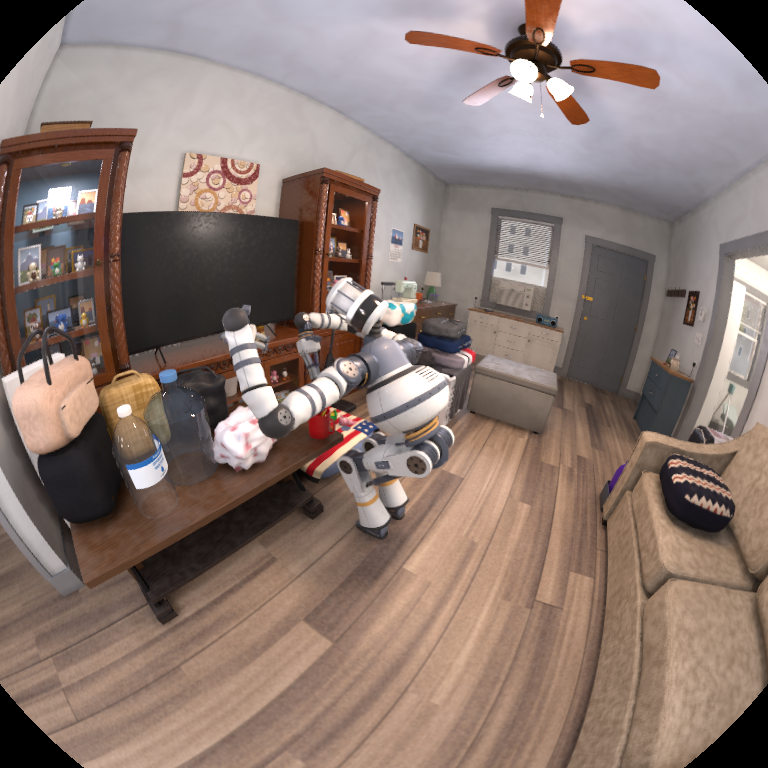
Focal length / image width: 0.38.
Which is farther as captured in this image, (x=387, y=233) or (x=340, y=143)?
(x=387, y=233)

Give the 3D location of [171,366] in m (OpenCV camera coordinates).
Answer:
(-1.089, -0.090, 1.231)

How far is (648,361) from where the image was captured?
3.060m

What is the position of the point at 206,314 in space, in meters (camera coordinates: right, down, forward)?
(-1.049, -0.411, 1.486)

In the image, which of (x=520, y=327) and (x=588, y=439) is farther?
(x=520, y=327)

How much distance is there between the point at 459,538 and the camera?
1265mm

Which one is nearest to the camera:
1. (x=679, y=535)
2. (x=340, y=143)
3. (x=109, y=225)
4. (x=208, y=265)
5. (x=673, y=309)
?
(x=679, y=535)

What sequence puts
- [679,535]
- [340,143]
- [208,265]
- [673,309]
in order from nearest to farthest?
1. [679,535]
2. [208,265]
3. [340,143]
4. [673,309]

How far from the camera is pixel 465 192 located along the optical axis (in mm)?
3887

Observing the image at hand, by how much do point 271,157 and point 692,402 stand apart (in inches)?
166.31

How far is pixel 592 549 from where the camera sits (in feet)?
3.673

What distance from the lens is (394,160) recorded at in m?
2.822

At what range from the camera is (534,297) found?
3892 mm

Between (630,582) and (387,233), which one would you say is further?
(387,233)

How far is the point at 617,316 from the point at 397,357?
13.276 feet

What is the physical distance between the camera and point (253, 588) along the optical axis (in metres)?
0.895

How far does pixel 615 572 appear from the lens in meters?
0.829

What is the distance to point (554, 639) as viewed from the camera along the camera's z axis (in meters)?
0.707

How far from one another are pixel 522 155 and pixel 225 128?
294.3 centimetres

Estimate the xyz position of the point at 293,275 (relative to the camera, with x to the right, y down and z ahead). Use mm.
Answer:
(-654, -784, 1955)

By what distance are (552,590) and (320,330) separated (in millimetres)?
2149

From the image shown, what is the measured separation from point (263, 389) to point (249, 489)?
1.399ft

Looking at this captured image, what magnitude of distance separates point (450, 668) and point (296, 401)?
1.049m
